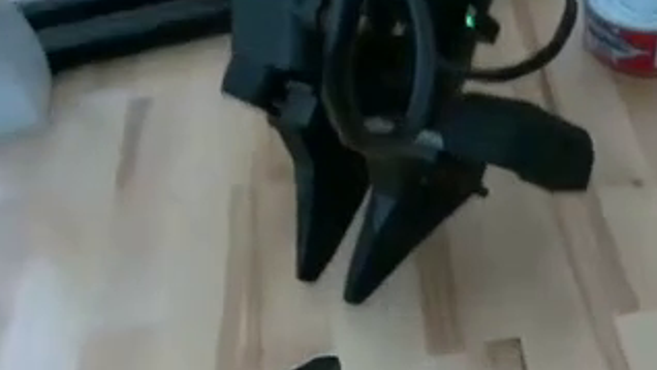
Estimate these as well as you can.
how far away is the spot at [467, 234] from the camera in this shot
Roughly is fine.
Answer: 338 millimeters
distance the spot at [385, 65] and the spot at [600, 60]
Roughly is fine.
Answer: 178 millimeters
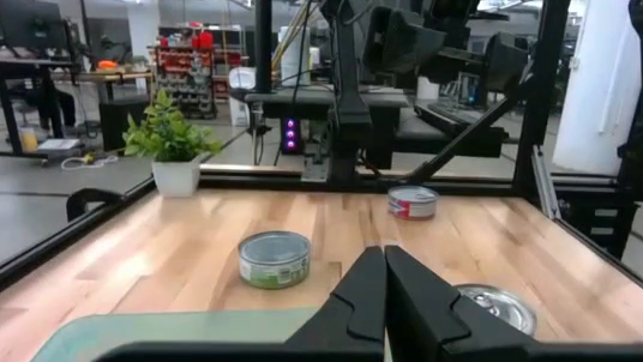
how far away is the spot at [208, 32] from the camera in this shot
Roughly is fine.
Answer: 4926 millimeters
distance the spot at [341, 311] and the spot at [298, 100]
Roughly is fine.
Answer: 1075 millimeters
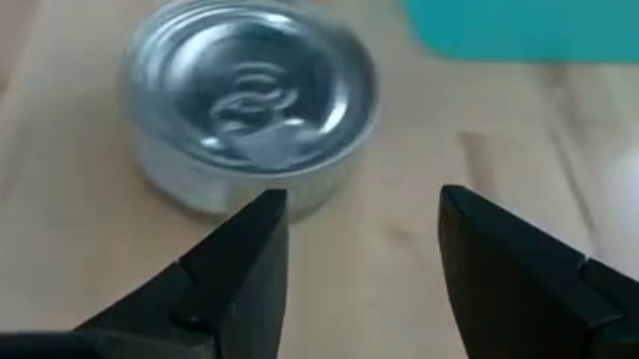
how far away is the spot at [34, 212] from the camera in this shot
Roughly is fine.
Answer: 185 millimeters
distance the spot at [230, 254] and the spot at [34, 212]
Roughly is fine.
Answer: 134 millimeters
